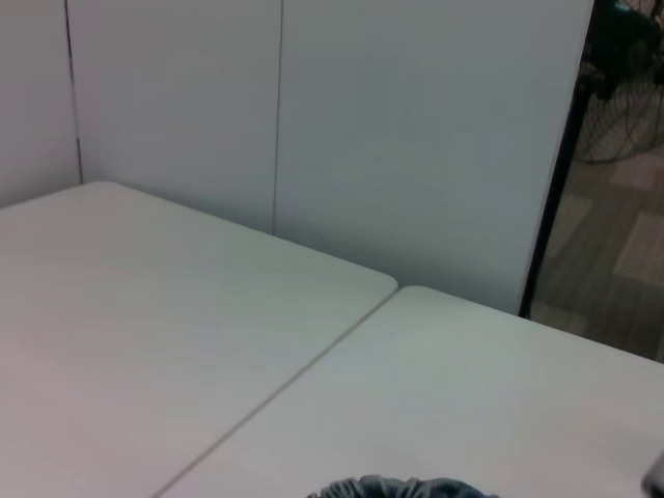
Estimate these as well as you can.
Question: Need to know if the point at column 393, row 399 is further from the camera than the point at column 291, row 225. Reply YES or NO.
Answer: NO

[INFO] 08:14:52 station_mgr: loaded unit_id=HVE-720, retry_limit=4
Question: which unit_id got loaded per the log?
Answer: HVE-720

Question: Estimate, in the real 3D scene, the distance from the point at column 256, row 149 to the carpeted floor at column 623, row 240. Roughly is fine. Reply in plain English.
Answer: It comes to 217 cm.

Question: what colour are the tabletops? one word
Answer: White

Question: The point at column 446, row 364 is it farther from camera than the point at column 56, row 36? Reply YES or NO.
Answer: NO

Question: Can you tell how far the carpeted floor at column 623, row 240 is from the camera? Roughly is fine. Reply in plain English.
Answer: Depth: 265 cm.

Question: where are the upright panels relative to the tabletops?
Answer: The panels stand along the back edge of the tabletops.

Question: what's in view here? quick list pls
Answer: Two tabletops side by side, upright panels, a patch of floor, a dark wire-ringed object and some bunched fabric-like material at the bottom edge.

